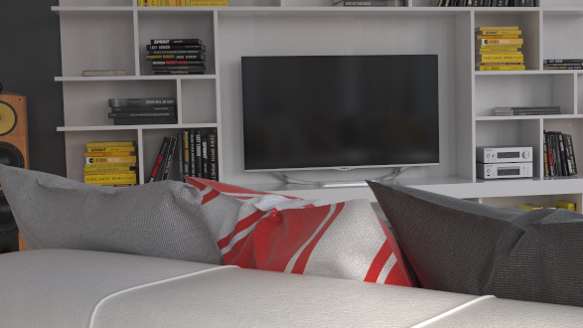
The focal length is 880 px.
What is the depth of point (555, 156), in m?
5.069
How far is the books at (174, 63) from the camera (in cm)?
467.1
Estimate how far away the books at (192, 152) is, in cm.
472.4
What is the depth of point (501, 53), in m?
5.042
